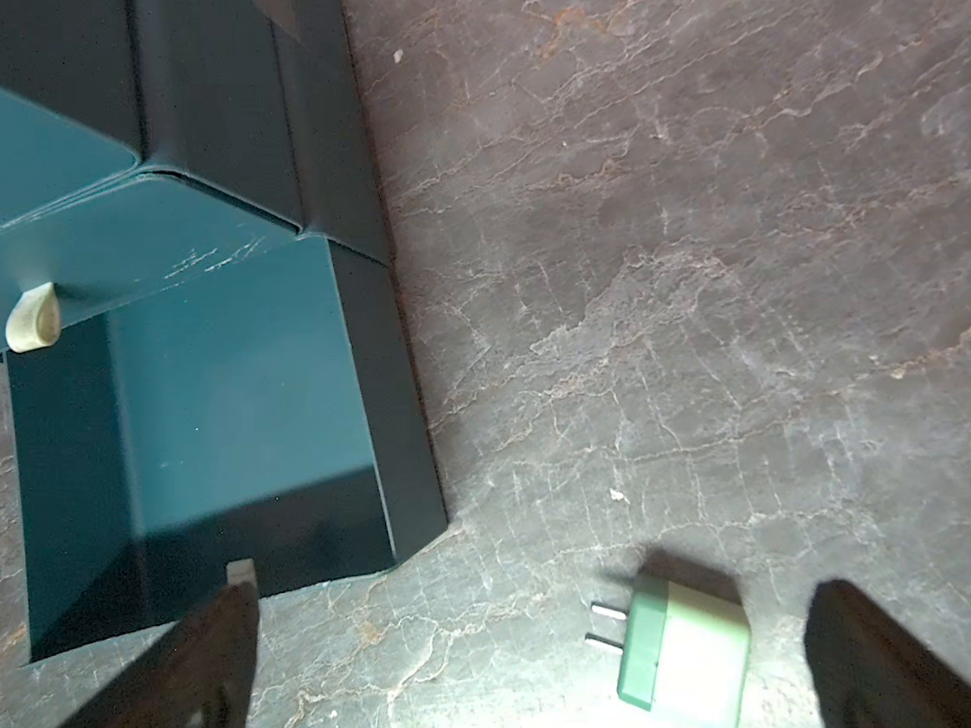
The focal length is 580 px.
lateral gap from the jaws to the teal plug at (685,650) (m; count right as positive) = +0.061
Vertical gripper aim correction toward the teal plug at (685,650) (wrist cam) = down
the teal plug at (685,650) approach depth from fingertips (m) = 0.080
